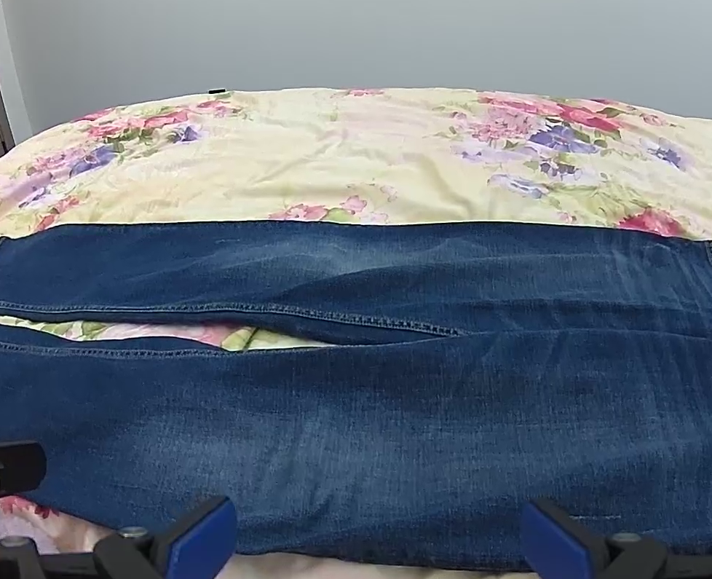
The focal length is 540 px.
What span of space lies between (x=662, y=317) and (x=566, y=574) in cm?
42.0

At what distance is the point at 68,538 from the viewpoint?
1.030ft

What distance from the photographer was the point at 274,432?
371mm

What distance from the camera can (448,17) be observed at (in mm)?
1923

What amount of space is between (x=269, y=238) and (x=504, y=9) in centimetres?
173.9

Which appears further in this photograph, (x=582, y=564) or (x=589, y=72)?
(x=589, y=72)

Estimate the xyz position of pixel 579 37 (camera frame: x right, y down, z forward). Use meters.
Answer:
(0.826, -1.000, 1.820)

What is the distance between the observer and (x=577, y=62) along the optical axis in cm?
187.5

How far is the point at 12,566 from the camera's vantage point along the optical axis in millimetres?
69

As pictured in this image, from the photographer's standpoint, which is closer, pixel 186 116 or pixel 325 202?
pixel 325 202

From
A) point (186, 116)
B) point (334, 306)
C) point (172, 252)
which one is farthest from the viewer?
point (186, 116)

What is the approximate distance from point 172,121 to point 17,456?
3.291 feet

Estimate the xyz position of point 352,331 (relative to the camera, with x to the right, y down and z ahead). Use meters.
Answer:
(-0.003, 0.035, 0.459)

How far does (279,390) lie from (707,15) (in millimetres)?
2181

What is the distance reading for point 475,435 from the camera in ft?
1.176

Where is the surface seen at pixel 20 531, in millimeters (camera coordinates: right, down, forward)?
(-245, 161, 310)

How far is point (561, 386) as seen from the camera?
364mm

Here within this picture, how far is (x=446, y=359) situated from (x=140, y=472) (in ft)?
0.776

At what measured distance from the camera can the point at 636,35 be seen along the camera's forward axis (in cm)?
174.3

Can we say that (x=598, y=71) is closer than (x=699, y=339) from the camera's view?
No

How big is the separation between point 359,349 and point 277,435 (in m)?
0.089

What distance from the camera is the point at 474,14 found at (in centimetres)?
189.1

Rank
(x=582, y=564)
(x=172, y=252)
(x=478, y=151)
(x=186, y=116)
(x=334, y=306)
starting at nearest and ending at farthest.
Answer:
(x=582, y=564) → (x=334, y=306) → (x=172, y=252) → (x=478, y=151) → (x=186, y=116)
